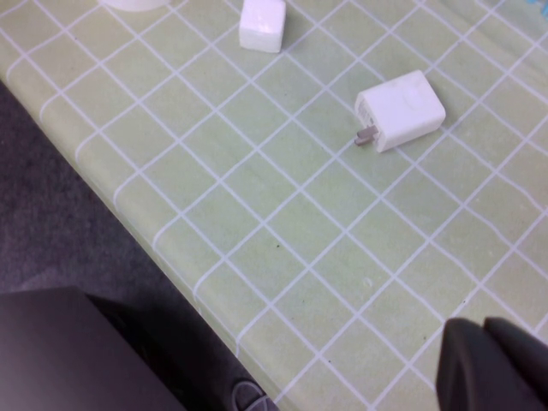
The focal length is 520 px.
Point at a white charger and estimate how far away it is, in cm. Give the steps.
Location: (398, 110)
Opposite edges: (362, 125), (436, 96)
Size in the image = sqrt((436 - 362)^2 + (125 - 96)^2) = 79 px
True size: about 5.8 cm
Depth = focal length * true size / size in the image = 520 * 5.8 / 79 = 38.2 cm
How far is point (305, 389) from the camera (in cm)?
34.8
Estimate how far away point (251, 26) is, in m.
0.41
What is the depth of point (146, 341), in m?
1.01
